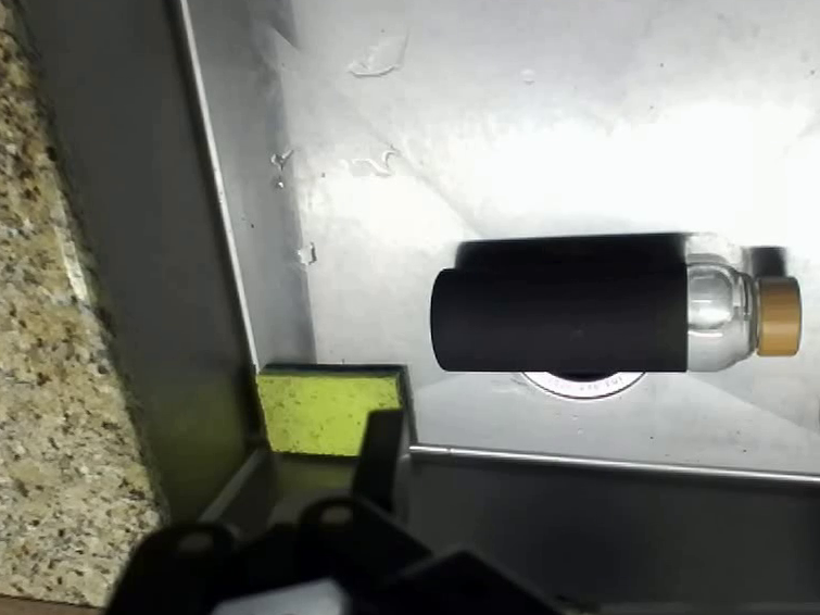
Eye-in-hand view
<question>What's the z-distance of the yellow-green sponge located at column 328, row 412 from the camera?</question>
<answer>The yellow-green sponge located at column 328, row 412 sits about 66.1 cm away.</answer>
<question>What would a ruler say the bottle located at column 562, row 321 is, lengthwise?</question>
<answer>I make the bottle located at column 562, row 321 about 23.4 cm.</answer>
<question>Of the bottle located at column 562, row 321 and the round drain located at column 587, row 388, which one is farther from the camera?</question>
<answer>The round drain is farther.</answer>
